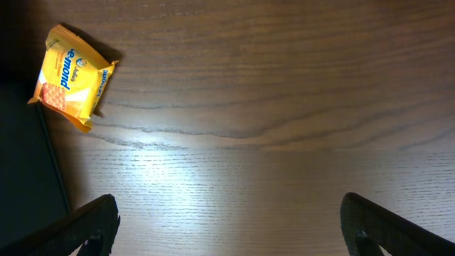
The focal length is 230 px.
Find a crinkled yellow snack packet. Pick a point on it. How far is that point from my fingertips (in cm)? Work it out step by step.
Where the fingertips would meet: pixel (224, 211), depth: about 9.5 cm
Crinkled yellow snack packet: pixel (76, 71), depth: about 20.1 cm
Ahead = object depth - fingertip depth = 20.1 - 9.5 = 10.6 cm
Right of the fingertips: about -13.1 cm
Down from the fingertips: about -8.4 cm
Straight-line distance = sqrt(ahead^2 + right^2 + down^2) = sqrt(10.6^2 + (-13.1)^2 + (-8.4)^2) = 18.8 cm
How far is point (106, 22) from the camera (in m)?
0.209
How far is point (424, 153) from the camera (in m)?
0.242
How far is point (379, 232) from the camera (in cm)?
6.8
